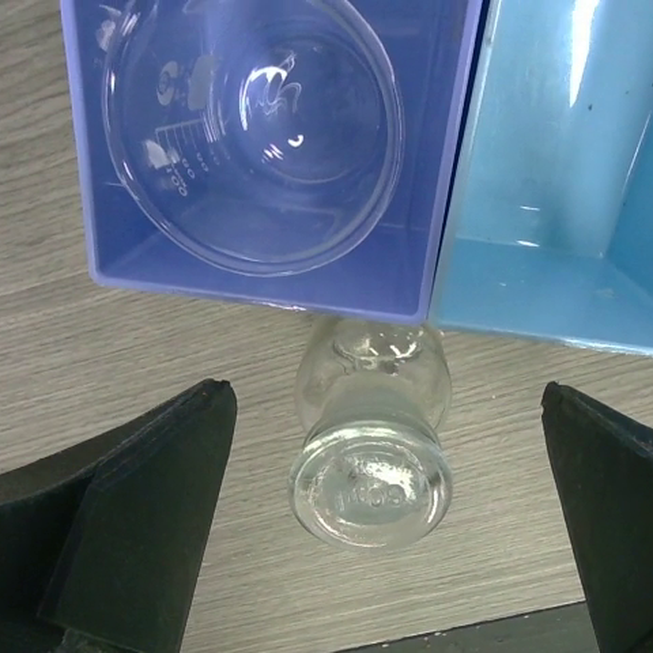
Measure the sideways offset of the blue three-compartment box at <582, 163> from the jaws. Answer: right by 0.064 m
